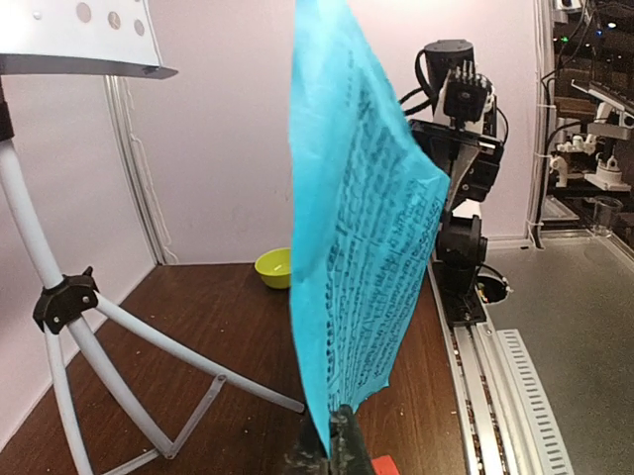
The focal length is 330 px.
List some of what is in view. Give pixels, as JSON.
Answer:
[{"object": "blue sheet", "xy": [357, 237]}]

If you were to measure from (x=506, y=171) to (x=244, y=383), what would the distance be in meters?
0.70

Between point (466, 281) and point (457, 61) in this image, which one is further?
point (466, 281)

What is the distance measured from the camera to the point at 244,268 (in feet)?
2.56

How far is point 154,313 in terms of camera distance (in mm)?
650

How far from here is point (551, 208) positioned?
90.4 centimetres

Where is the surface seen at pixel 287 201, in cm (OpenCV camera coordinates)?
(-9.3, -11.2, 80.3)

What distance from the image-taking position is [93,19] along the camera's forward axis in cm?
18.4

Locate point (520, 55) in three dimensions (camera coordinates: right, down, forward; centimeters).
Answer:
(41.9, -41.2, 55.2)

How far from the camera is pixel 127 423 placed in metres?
0.39

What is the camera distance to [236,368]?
495 mm

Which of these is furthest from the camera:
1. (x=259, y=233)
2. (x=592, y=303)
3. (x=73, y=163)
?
(x=259, y=233)

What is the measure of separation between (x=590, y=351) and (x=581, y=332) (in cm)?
4.7

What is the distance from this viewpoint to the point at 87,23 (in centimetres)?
17.8

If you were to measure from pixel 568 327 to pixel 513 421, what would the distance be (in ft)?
0.75

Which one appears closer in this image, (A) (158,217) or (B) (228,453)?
(B) (228,453)

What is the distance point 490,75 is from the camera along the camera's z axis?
0.59 metres

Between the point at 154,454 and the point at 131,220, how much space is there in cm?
67.0
